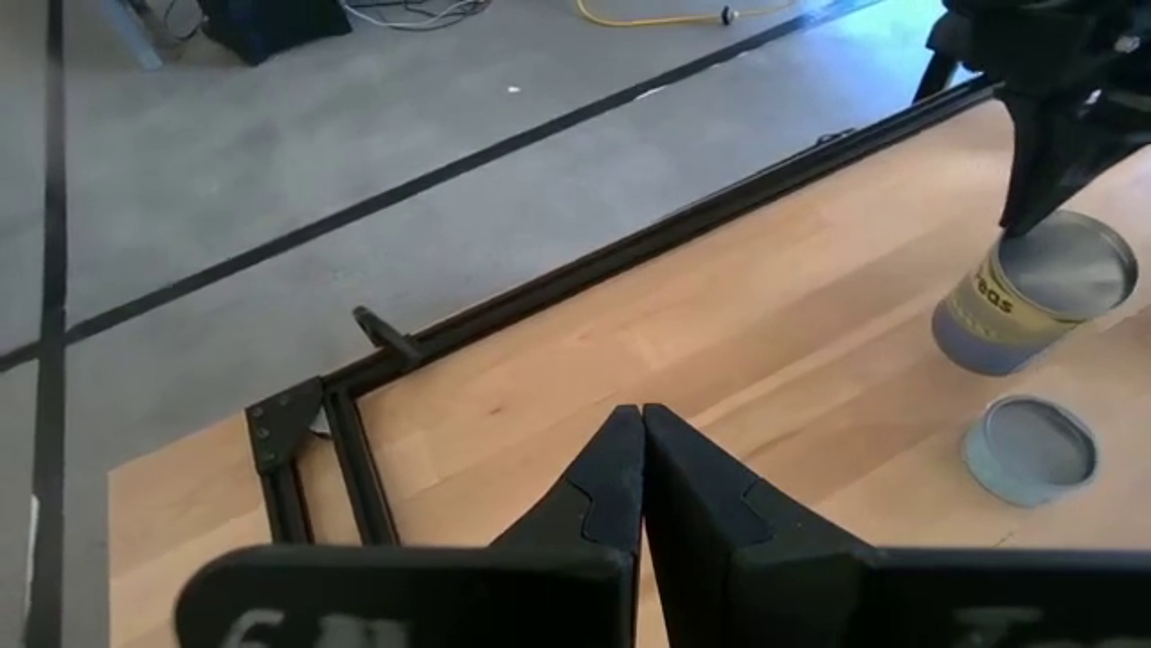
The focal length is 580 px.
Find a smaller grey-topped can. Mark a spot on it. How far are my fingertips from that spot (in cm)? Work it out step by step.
Where the fingertips would meet: at (634, 431), depth ~ 11.0 cm
Smaller grey-topped can: at (1029, 443), depth ~ 37.4 cm
Forward = object depth - fingertip depth = 37.4 - 11.0 = 26.4 cm
Right of the fingertips ~ 28.2 cm
Down from the fingertips ~ 5.5 cm
Distance = sqrt(forward**2 + right**2 + down**2) = sqrt(26.4**2 + 28.2**2 + 5.5**2) = 39.0 cm
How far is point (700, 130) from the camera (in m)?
1.91
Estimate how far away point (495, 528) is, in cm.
40.4
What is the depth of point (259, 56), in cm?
237.9
